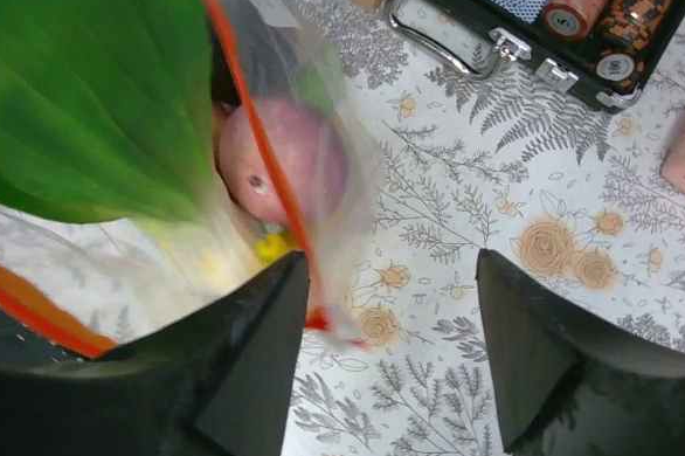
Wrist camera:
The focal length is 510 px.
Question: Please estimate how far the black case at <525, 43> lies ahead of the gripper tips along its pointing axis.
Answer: 24.5 centimeters

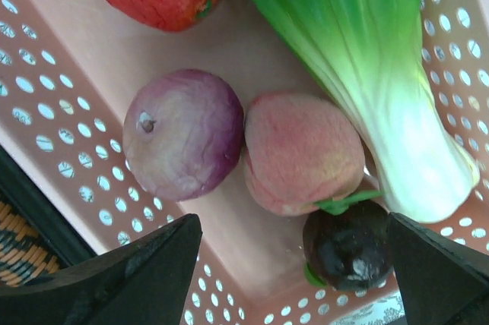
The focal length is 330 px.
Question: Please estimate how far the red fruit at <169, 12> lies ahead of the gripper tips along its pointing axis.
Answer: 8.3 centimeters

